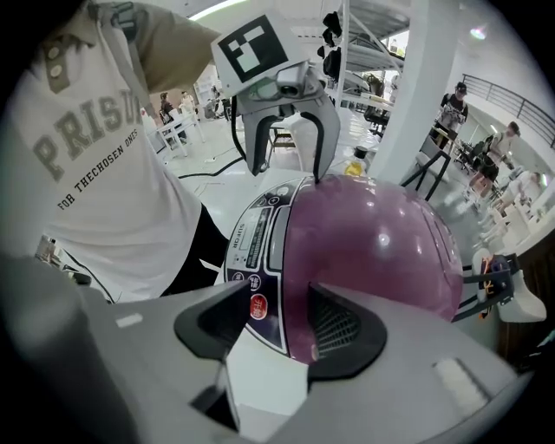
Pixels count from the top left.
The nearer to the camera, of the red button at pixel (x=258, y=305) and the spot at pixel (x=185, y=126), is the red button at pixel (x=258, y=305).
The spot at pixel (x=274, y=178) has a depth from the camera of 22 in.
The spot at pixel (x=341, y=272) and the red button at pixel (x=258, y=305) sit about 3 in from each other.
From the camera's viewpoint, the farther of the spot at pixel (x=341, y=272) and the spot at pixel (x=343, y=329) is the spot at pixel (x=341, y=272).
